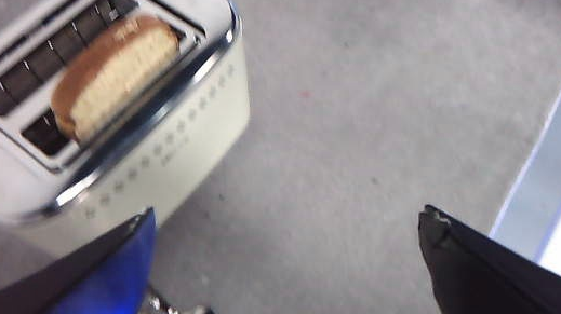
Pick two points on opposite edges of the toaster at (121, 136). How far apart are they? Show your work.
Physical span ~ 21.7 cm
Edge pixels: (21, 15), (177, 204)
Span in pixels = sqrt((177 - 21)**2 + (204 - 15)**2) = 245 px
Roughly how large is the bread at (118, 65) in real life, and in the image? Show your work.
Physical span ~ 10.1 cm
Edge pixels: (56, 123), (165, 22)
Span in pixels = sqrt((165 - 56)**2 + (123 - 22)**2) = 149 px
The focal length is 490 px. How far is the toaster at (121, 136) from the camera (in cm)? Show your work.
Depth = focal length * physical span / span in pixels = 490 * 21.7 / 245 = 43.4 cm
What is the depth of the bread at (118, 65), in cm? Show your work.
Depth = focal length * physical span / span in pixels = 490 * 10.1 / 149 = 33.2 cm
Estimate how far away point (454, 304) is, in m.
0.111
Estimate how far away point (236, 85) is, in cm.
45.5
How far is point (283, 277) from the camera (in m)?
0.487
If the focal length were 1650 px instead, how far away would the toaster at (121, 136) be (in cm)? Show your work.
Depth = focal length * physical span / span in pixels = 1650 * 21.7 / 245 = 146.1 cm
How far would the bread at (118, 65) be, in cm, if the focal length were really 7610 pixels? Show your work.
Depth = focal length * physical span / span in pixels = 7610 * 10.1 / 149 = 515.8 cm
